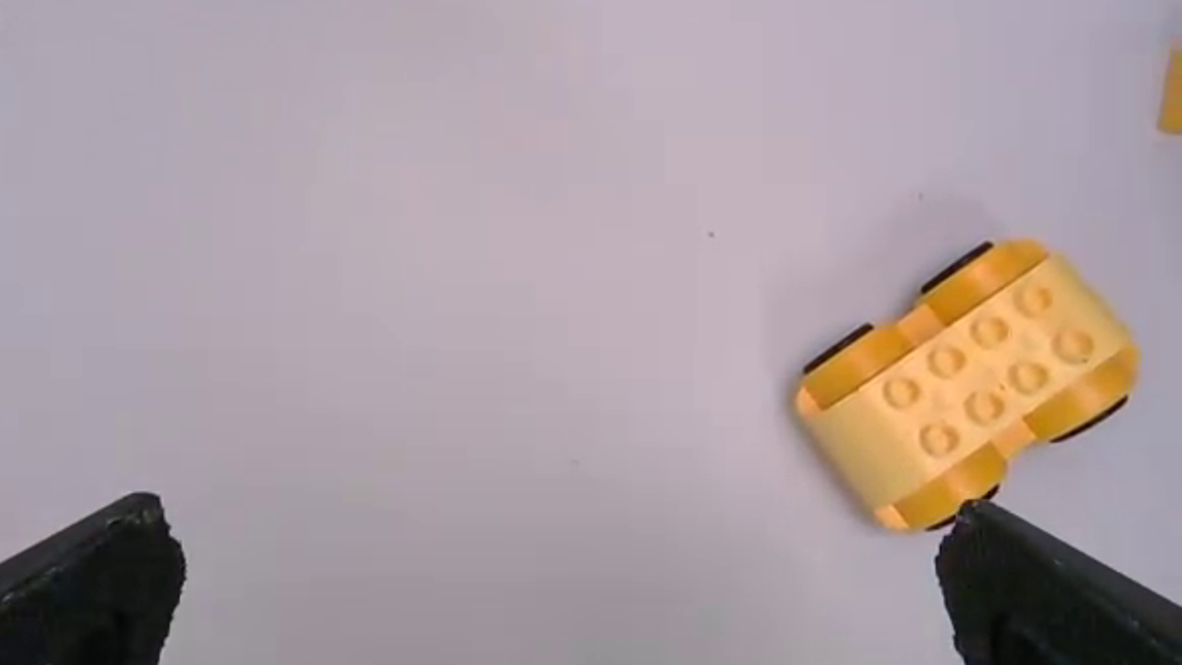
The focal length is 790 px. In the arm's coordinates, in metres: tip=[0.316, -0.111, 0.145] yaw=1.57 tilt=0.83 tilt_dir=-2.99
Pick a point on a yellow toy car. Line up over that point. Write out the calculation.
Yellow toy car: at (1009, 358)
Where the gripper would land: (646, 547)
Gap right in the image ≈ 0.108 m
Gap up in the image ≈ 0.049 m
Image right, in the arm's axes = (cos(yaw), sin(yaw)) = (cos(1.57), sin(1.57)) = (0.001, 1.000)
Image up, in the arm's axes = (-sin(yaw), cos(yaw)) = (-1.000, 0.001)
Move = gap right × image right + gap up × image up = 0.108 × (0.001, 1.000) + 0.049 × (-1.000, 0.001) = (-0.049, 0.108) m
Goal = tip + move = (0.316, -0.111) + (-0.049, 0.108) = (0.267, -0.003) m
Length of the move = √((-0.049)² + 0.108²) = 0.119 m
Lined up to begin with (within 0.02 m)? 0.119 ≥ 0.02, so no
